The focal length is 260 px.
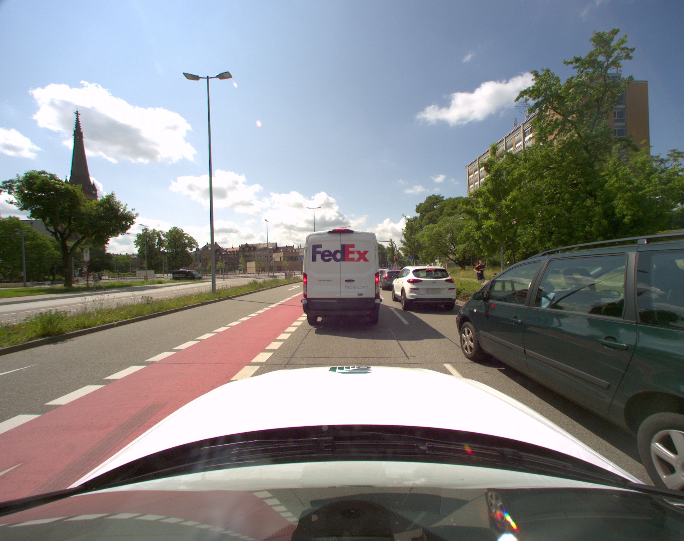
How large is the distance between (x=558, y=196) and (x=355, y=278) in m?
19.4

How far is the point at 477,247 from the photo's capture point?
21.2 meters

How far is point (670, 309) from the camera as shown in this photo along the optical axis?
1873 mm

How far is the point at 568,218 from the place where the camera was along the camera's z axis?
17.1 m

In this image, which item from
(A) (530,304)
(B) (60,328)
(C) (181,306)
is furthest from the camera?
(C) (181,306)

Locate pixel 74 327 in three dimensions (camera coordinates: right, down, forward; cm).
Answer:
(-681, 145, 641)

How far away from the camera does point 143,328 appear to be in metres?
6.83

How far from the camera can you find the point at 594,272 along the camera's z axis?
143 inches

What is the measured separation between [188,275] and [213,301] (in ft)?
145

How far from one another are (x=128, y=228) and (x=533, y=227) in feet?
127

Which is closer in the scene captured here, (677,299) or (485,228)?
(677,299)

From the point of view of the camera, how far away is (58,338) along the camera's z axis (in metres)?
5.66

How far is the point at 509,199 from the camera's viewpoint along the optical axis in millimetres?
8011

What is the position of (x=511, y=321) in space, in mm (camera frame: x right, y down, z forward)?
(1981, 620, 3078)

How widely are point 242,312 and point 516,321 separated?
8695 millimetres

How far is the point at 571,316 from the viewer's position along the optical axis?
7.47 feet

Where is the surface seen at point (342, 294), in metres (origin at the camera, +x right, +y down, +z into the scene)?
(-0.10, 0.62, 6.32)

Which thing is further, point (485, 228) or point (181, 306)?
point (181, 306)

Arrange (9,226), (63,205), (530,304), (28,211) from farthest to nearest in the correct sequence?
(9,226), (63,205), (28,211), (530,304)

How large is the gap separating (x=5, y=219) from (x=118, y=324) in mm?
118933

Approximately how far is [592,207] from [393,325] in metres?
17.3

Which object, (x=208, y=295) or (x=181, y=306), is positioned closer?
(x=181, y=306)

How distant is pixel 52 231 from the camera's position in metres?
24.0
